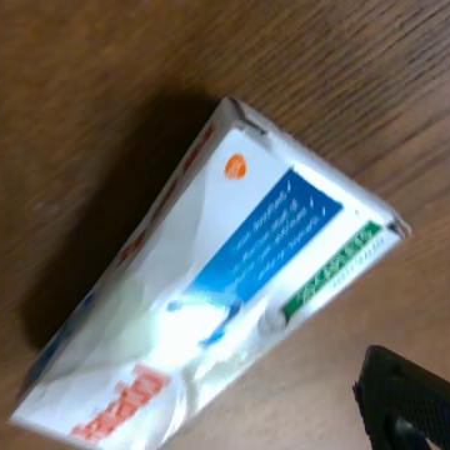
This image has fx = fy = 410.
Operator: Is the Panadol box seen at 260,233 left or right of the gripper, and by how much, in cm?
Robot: Best guess: 2.1cm to the right.
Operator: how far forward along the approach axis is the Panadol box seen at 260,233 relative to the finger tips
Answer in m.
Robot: Around 0.008m to go.
